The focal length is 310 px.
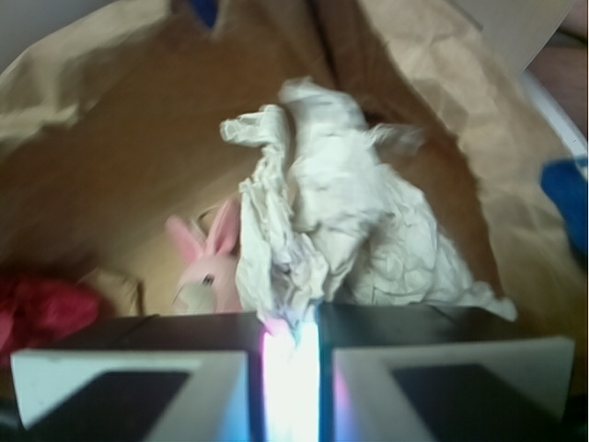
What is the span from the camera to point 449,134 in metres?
0.059

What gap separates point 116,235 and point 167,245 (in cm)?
3.1

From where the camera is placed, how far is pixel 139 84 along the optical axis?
10.2cm

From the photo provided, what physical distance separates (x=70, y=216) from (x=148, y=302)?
0.200 feet

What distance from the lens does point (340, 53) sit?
0.090 meters

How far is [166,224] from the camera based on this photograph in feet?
0.551

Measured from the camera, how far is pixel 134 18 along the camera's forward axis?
80mm

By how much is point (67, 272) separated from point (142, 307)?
5.1 centimetres

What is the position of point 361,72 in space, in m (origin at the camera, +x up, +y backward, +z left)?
(0.050, -0.097, -0.026)

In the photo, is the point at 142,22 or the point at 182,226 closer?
the point at 142,22

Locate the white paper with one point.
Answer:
(335, 212)

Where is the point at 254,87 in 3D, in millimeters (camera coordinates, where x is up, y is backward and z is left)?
(51, -112, 9)

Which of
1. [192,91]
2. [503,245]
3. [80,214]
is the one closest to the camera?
[503,245]

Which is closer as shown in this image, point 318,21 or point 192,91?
point 318,21

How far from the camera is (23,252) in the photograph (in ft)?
0.494

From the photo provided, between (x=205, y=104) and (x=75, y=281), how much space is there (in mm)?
126

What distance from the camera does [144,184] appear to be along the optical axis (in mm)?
161

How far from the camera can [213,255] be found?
146 millimetres
